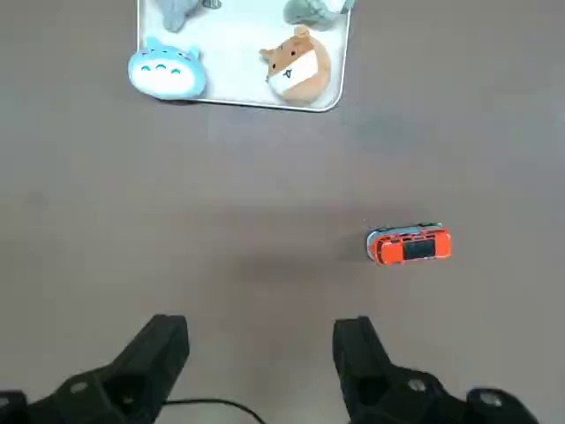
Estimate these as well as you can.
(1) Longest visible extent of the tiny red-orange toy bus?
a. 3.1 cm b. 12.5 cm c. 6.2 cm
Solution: b.
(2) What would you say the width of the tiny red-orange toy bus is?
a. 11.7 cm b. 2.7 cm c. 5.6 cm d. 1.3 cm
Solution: c.
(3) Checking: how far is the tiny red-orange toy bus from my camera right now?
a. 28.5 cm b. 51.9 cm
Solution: b.
